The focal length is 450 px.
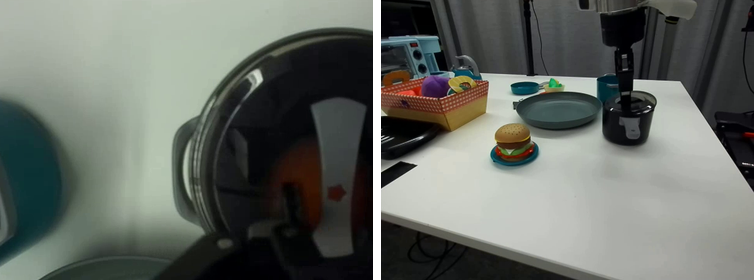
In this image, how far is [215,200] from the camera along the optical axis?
173 mm

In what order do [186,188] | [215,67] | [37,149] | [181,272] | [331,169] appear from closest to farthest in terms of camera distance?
[181,272] → [331,169] → [186,188] → [215,67] → [37,149]

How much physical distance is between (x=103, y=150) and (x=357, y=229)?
7.35 inches

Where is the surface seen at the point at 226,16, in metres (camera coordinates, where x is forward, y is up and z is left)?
(0.261, 0.071, -0.023)

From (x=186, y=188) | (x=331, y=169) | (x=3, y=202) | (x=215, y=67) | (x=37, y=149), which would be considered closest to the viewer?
(x=331, y=169)

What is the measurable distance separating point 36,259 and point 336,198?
0.250 meters

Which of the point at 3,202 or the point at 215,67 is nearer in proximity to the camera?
the point at 3,202

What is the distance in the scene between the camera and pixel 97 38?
0.291 m

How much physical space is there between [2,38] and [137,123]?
0.346ft

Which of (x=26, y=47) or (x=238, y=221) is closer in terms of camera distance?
(x=238, y=221)

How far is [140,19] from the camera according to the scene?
0.918 ft

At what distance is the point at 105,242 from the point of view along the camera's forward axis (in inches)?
12.40

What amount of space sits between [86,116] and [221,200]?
0.157 meters

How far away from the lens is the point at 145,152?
11.55 inches

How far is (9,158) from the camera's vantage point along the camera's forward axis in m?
0.259

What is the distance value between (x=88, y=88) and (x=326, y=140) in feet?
0.612

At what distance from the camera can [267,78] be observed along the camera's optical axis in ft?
0.515

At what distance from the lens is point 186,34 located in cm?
27.1

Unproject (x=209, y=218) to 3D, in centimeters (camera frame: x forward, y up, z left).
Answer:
(17.6, -3.1, -0.9)

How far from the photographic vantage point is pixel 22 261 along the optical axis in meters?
0.342

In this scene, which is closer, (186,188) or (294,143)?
(294,143)

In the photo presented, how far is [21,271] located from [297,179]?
256mm

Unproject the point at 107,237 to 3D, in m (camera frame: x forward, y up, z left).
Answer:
(0.314, -0.066, 0.052)
